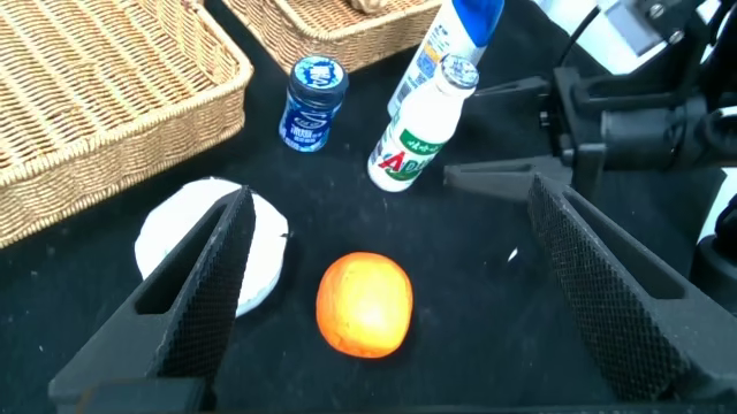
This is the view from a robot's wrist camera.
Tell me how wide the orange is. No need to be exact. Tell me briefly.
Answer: I'd say 69 millimeters.
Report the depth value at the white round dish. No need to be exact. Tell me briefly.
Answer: It's roughly 277 millimeters from the lens.
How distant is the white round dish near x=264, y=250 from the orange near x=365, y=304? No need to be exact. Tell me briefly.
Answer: It's about 87 millimeters.
